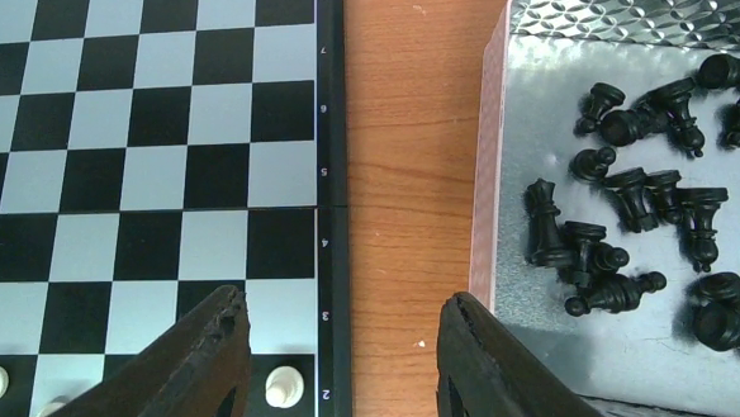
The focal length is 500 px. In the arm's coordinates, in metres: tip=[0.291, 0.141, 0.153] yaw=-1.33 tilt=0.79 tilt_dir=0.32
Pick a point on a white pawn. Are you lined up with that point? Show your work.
White pawn: at (284, 382)
Where the gripper would land if lowered vertically: (377, 302)
Gap right in the picture ≈ -0.038 m
Gap up in the picture ≈ -0.031 m
Picture right, in the arm's axes = (cos(yaw), sin(yaw)) = (cos(-1.33), sin(-1.33)) = (0.238, -0.971)
Picture up, in the arm's axes = (-sin(yaw), cos(yaw)) = (0.971, 0.238)
Move = gap right · picture right + gap up · picture up = -0.038 · (0.238, -0.971) + (-0.031) · (0.971, 0.238) = (-0.039, 0.030) m
New position = tip + move = (0.291, 0.141) + (-0.039, 0.030) = (0.252, 0.171) m
Length of the move = √((-0.039)² + 0.030²) = 0.049 m
Lined up (within 0.02 m)? 0.049 ≥ 0.02, so no
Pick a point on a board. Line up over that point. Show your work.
Board: at (141, 118)
Where the gripper would land if lowered vertically: (377, 302)
Gap right in the picture ≈ -0.117 m
Gap up in the picture ≈ 0.090 m
Picture right, in the arm's axes = (cos(yaw), sin(yaw)) = (cos(-1.33), sin(-1.33)) = (0.238, -0.971)
Picture up, in the arm's axes = (-sin(yaw), cos(yaw)) = (0.971, 0.238)
Move = gap right · picture right + gap up · picture up = -0.117 · (0.238, -0.971) + 0.090 · (0.971, 0.238) = (0.060, 0.135) m
New position = tip + move = (0.291, 0.141) + (0.060, 0.135) = (0.351, 0.276) m
Length of the move = √(0.060² + 0.135²) = 0.148 m
Lined up already (within 0.02 m)? 0.148 ≥ 0.02, so no
